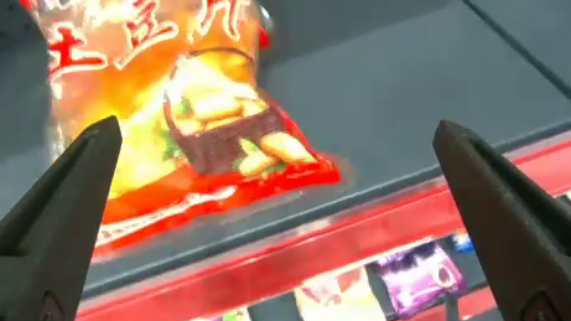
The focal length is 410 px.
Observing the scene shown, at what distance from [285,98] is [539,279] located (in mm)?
241

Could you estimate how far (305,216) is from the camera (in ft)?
0.832

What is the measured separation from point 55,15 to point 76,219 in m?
0.222

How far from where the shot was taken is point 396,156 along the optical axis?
0.888 feet

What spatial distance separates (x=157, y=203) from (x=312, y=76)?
15.6 centimetres

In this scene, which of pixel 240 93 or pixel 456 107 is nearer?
pixel 240 93

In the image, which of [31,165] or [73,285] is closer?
[73,285]

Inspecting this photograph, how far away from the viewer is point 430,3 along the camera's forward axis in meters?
0.355

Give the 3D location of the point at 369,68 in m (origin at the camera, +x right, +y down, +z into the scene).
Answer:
(0.064, -0.070, 0.320)

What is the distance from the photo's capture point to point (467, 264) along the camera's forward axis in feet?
2.089

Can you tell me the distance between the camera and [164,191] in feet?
0.799

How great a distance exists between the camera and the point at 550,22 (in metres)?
0.324

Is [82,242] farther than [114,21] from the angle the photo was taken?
No

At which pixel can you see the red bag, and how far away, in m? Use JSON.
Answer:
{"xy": [170, 94], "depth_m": 0.230}

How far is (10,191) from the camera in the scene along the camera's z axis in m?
0.297

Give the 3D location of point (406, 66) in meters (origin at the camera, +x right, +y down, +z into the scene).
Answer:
(0.090, -0.071, 0.317)

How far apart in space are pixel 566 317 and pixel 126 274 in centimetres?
22.6

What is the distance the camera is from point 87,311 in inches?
9.31
